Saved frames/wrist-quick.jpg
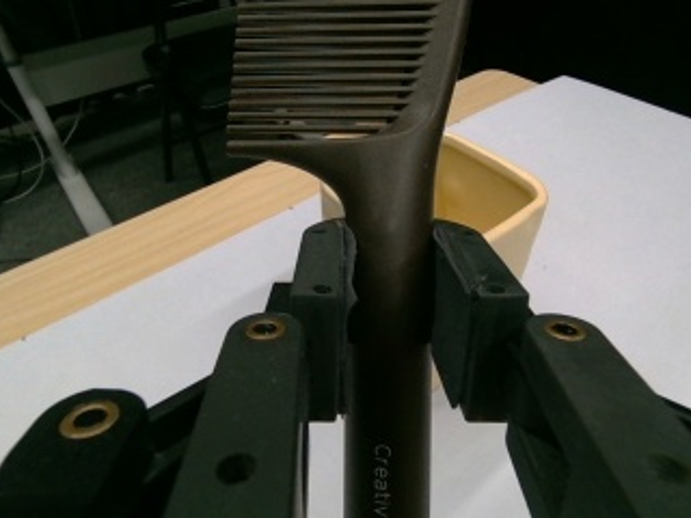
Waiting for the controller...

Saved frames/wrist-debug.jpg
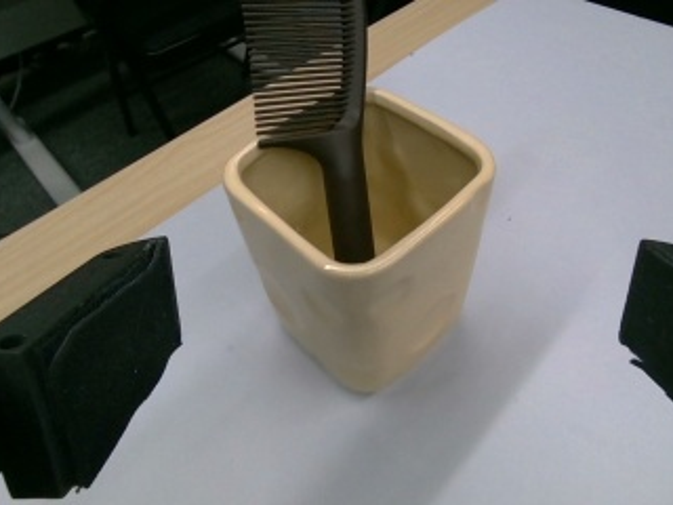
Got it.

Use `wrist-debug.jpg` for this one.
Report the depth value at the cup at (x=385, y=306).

about 15.7 centimetres

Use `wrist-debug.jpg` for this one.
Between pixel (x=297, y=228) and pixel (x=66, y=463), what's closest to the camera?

pixel (x=66, y=463)

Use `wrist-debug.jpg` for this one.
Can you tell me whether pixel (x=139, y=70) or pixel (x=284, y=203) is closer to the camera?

pixel (x=284, y=203)

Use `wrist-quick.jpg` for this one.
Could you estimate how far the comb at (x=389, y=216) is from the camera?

about 9.7 centimetres

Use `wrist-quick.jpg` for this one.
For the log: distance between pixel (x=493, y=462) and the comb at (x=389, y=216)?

about 18.2 centimetres

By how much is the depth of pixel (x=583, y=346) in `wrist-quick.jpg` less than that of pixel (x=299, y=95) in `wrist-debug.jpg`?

11.0 centimetres

